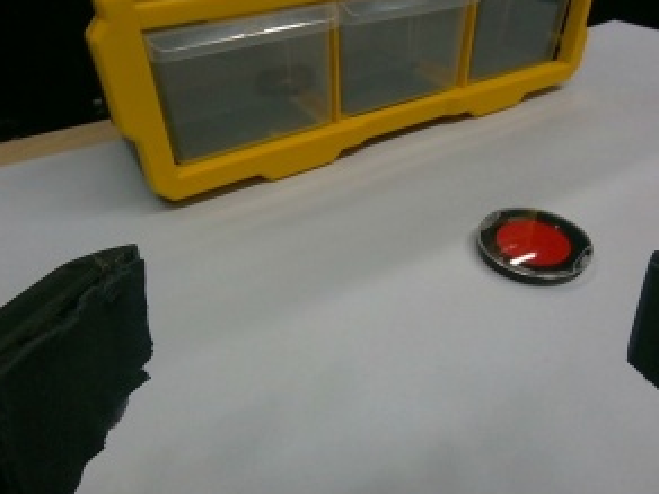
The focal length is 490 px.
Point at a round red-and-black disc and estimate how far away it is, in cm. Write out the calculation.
Pixel: (533, 244)
Opposite edges: (479, 228), (586, 264)
Size in the image = √((586 - 479)² + (264 - 228)²) = 113 px
Real size ≈ 5.9 cm
Depth = focal length · real size / size in the image = 490 · 5.9 / 113 = 25.6 cm
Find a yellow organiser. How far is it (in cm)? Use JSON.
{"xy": [260, 71], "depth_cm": 30.1}
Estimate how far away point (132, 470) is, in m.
0.183
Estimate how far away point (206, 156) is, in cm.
31.4
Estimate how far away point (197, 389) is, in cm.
21.0
